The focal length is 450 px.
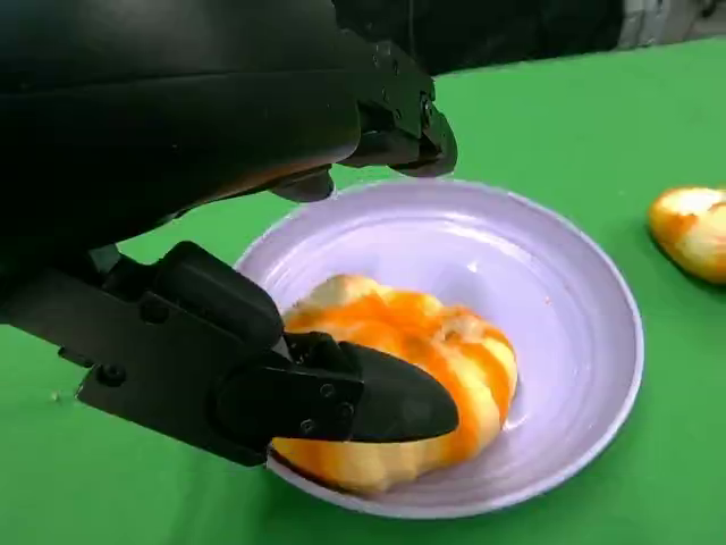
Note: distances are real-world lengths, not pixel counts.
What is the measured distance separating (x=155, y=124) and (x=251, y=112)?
0.015 metres

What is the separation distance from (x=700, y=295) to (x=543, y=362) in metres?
0.097

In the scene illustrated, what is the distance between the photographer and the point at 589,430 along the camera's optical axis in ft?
0.552

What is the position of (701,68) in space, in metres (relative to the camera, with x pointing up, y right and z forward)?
(0.198, 0.319, 0.423)

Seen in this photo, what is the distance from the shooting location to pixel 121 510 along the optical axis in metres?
0.179

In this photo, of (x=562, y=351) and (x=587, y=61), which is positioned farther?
(x=587, y=61)

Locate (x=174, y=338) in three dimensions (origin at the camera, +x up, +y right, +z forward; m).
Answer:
(-0.012, -0.036, 0.083)

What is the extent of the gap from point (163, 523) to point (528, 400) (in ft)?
0.514

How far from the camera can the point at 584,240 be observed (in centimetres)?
23.6

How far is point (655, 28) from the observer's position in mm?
725

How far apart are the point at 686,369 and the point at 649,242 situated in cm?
9.0

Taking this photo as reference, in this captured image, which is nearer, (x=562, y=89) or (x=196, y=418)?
(x=196, y=418)

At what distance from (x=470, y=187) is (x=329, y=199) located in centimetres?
8.9

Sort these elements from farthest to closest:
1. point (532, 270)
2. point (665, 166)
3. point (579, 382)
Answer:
point (665, 166)
point (532, 270)
point (579, 382)

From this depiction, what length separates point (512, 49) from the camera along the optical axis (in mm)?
743

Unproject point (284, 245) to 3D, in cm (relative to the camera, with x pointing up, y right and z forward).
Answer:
(1.7, -5.0, 26.6)

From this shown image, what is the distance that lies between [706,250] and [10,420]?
356mm

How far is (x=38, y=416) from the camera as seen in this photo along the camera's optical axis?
8.50 inches

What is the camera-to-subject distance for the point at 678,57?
449 mm

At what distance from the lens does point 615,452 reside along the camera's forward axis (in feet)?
0.578

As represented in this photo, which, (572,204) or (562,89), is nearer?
(572,204)

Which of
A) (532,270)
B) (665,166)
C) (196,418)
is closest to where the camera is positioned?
(196,418)

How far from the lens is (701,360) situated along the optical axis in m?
0.201
